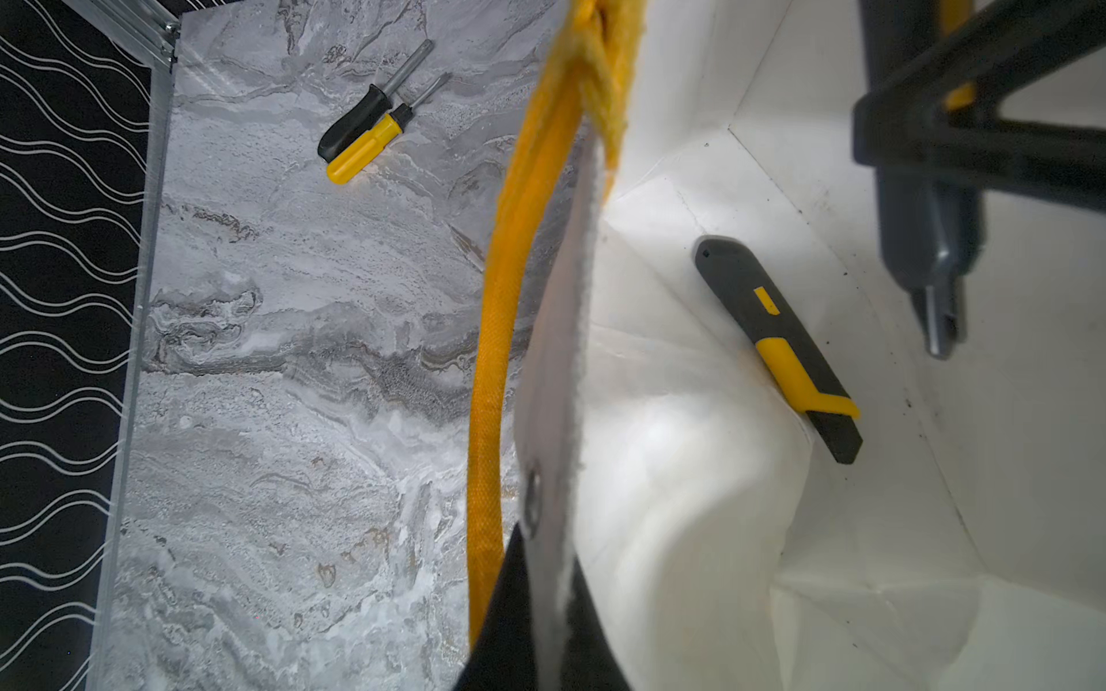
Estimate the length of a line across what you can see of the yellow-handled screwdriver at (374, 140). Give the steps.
Actual size ~ 14.1 cm
Opposite edges: (330, 179), (450, 74)
Size in pixels = sqrt((450 - 330)**2 + (179 - 74)**2) = 159 px
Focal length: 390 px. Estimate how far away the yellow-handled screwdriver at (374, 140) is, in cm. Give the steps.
Depth = focal length * actual size / size in pixels = 390 * 14.1 / 159 = 34.6 cm
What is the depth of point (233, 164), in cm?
36.8
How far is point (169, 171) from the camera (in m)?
0.377
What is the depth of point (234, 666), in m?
0.277
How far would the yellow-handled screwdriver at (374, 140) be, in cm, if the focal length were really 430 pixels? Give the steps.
Depth = focal length * actual size / size in pixels = 430 * 14.1 / 159 = 38.1 cm
